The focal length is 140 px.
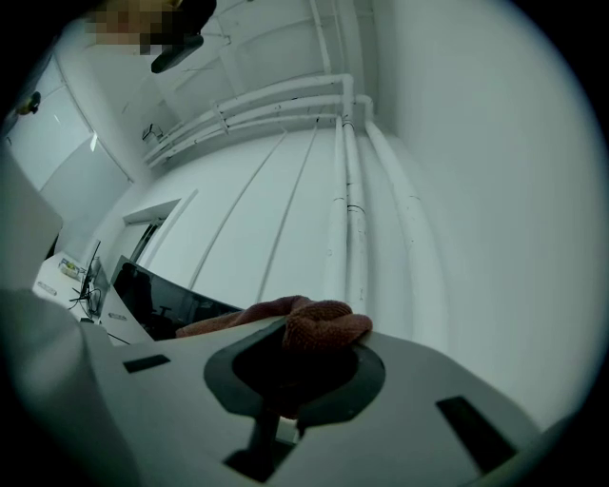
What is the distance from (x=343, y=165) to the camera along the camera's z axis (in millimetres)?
514

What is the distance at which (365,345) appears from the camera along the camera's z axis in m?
0.066

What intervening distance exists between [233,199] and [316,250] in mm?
551

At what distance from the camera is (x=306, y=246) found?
461 millimetres

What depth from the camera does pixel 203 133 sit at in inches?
50.37

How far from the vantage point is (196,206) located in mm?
769

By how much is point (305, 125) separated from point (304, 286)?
59.82 inches

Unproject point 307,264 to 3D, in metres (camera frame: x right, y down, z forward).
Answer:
(0.018, 0.058, 0.426)

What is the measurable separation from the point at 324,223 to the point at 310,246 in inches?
4.23

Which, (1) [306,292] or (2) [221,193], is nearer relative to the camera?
(1) [306,292]

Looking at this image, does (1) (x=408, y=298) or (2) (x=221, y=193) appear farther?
(2) (x=221, y=193)

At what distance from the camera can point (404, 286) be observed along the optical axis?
31.7cm

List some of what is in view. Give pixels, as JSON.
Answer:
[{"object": "cloth", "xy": [309, 323]}]

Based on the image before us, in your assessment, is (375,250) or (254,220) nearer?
(375,250)

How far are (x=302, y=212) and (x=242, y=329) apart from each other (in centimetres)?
50.2

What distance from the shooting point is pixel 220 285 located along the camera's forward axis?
1.444 ft

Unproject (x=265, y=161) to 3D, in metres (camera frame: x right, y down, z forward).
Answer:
(-0.253, -0.581, 0.892)

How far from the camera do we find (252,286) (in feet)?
1.374
